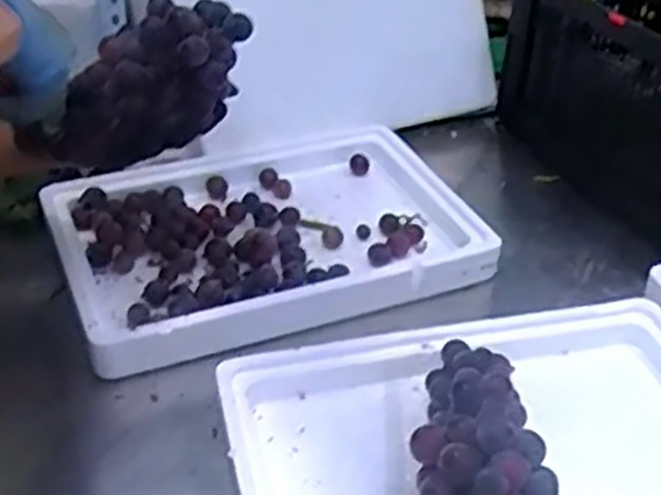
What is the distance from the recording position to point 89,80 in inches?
33.13

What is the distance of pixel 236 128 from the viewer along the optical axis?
3.765ft

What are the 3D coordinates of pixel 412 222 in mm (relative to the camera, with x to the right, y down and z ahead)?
(98, -30, 1040)

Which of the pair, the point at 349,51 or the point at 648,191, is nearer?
the point at 648,191

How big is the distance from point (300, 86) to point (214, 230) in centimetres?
27.6

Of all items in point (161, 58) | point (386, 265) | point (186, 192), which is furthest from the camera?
point (186, 192)

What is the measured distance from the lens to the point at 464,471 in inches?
24.69

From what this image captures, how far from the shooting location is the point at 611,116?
110.3 cm

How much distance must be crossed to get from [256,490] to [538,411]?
302 mm

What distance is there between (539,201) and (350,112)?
0.287m

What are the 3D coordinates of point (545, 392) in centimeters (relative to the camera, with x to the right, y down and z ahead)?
(20.9, 14.1, 85.0)

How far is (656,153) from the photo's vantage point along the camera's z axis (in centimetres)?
102.6

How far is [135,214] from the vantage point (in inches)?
40.92

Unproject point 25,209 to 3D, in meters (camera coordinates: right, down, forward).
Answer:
(-0.354, -0.044, 1.020)

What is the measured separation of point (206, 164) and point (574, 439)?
1.861ft

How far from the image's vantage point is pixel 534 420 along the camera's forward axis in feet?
2.745

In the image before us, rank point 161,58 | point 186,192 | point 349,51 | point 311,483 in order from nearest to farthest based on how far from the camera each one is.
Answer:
point 311,483 → point 161,58 → point 186,192 → point 349,51

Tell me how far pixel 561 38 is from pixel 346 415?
655 mm

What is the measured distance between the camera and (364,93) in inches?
48.19

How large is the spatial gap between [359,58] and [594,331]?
1.744 feet

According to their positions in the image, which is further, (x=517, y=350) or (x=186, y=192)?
(x=186, y=192)

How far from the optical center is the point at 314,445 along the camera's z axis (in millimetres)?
759

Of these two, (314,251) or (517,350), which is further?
(314,251)
